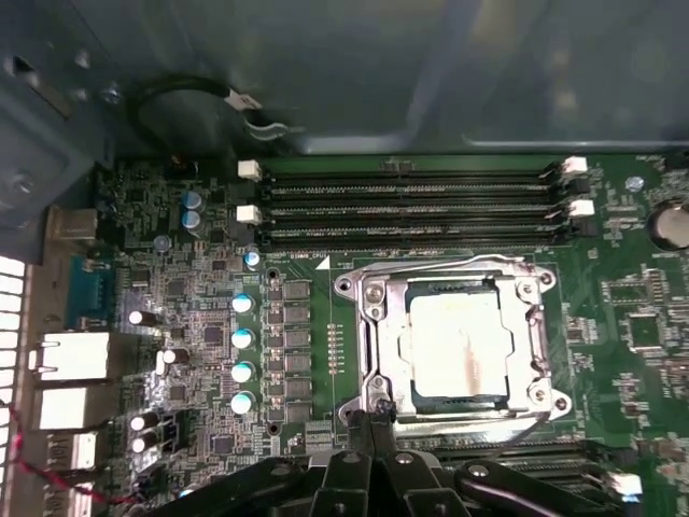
Depth estimate for the cpu at x=458, y=343, please. No need to be exact.
Answer: About 18 centimeters.
Depth estimate for pixel x=664, y=338, please. No need to be exact.
Answer: About 20 centimeters.
Depth estimate for pixel x=166, y=401, please. No need to be exact.
Answer: About 18 centimeters.
